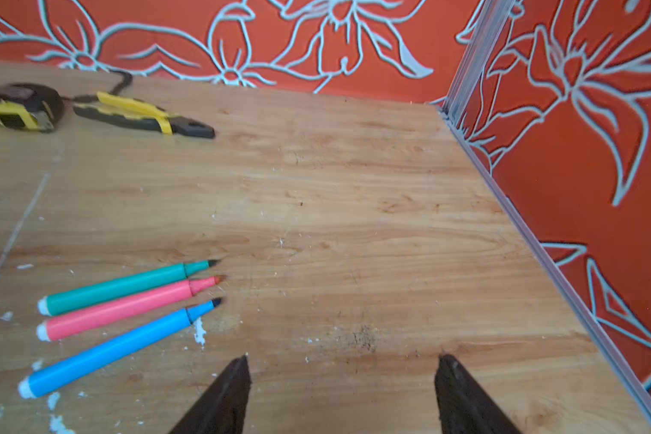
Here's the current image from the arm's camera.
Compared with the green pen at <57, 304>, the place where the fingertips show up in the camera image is lower.
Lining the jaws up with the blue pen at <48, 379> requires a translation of 191 mm to the left and 92 mm down.
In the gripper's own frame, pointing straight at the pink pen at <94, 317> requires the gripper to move down.
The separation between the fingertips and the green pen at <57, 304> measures 250 mm.
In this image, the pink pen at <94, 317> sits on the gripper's left.
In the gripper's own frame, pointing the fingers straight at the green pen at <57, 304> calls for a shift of 215 mm to the left and 74 mm down.
